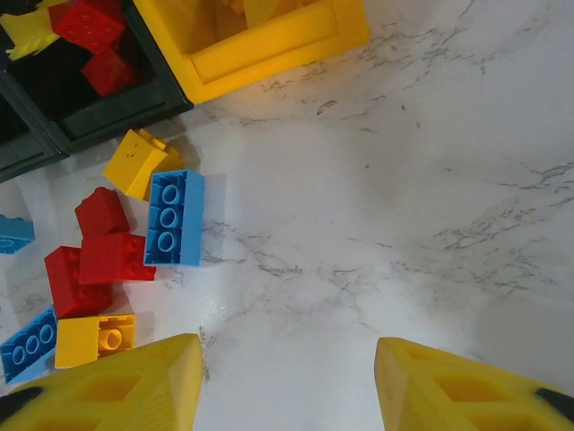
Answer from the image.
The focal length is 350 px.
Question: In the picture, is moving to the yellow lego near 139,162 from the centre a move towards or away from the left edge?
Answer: Towards.

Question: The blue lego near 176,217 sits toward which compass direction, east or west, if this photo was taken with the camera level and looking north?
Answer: West.

